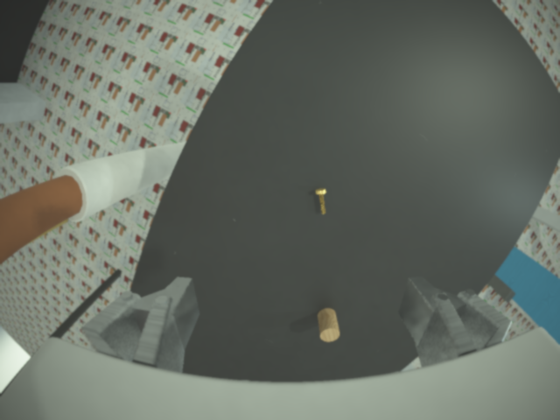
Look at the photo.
What planar nudge makes the fingers point straight at the cylinder seen at (x=328, y=325)?
(A) 57mm right / 186mm up
(B) 57mm right / 186mm down
(C) 57mm left / 186mm down
(D) 57mm left / 186mm up
B

In order to align with the spot at pixel (x=478, y=137), should the arm translate left or right?
(A) right
(B) left
A

Is the gripper to the left of the bolt seen at (x=321, y=198) in the image?
(A) No
(B) Yes
B

pointing at the spot at pixel (x=472, y=101): required horizontal and vertical move
(A) 253mm left / 128mm up
(B) 253mm left / 128mm down
(C) 253mm right / 128mm down
(D) 253mm right / 128mm up
D

How far away from the viewer does the cylinder seen at (x=328, y=325) sit?
(A) 324mm
(B) 168mm
A

What left/right and up/down correction puts the spot at pixel (x=465, y=178) dead ahead of the jaws?
(A) 250mm right / 19mm up
(B) 250mm left / 19mm up
A

